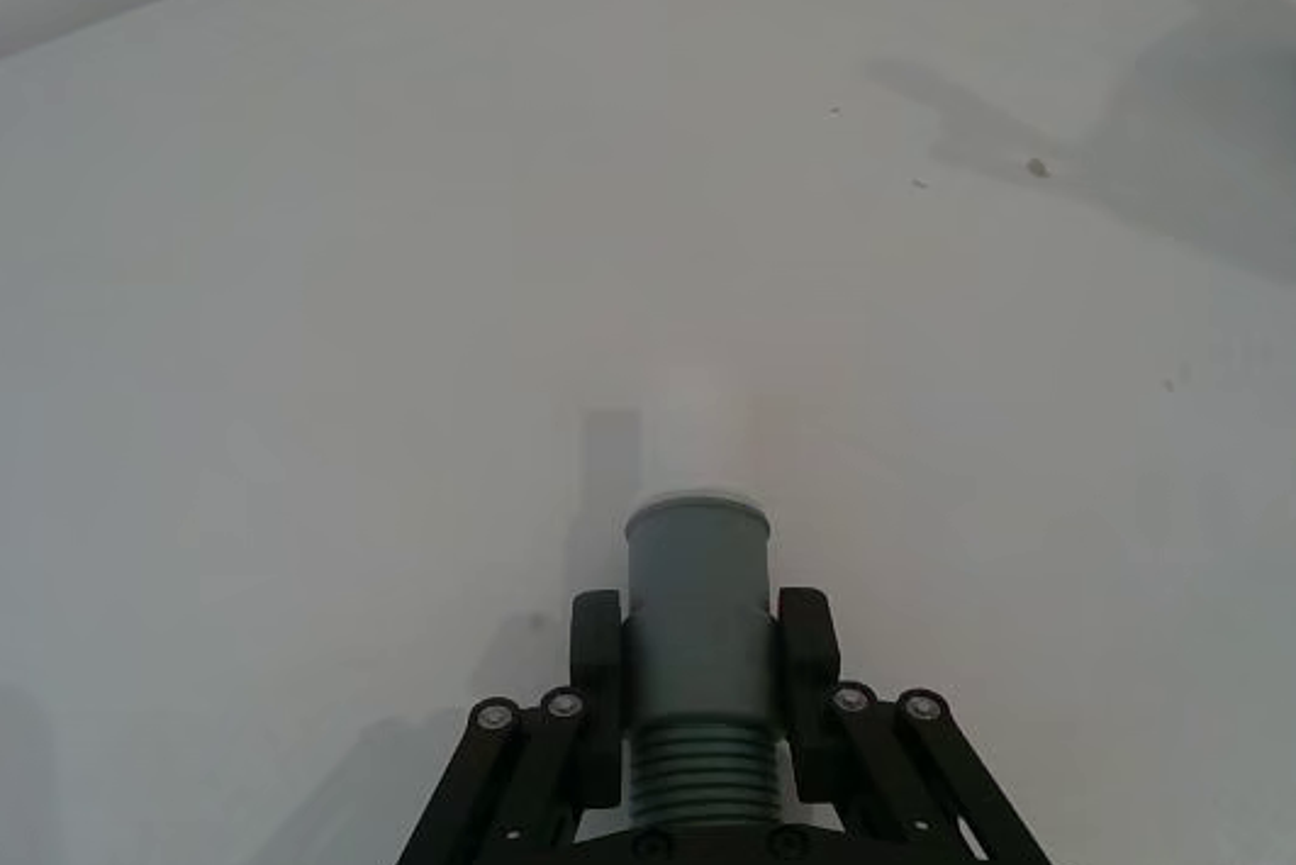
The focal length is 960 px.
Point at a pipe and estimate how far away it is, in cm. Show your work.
Position in the image: (693, 766)
Edge pixels: (631, 662), (773, 659)
Apparent span = √((773 − 631)² + (662 − 659)²) = 142 px
Physical span ≈ 2.3 cm
Distance from the camera = focal length × physical span / apparent span = 960 × 2.3 / 142 = 15.5 cm
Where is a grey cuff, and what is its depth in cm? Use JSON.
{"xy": [693, 568], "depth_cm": 16.0}
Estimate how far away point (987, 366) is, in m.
0.20
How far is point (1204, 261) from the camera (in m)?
0.23
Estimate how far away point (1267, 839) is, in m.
0.17
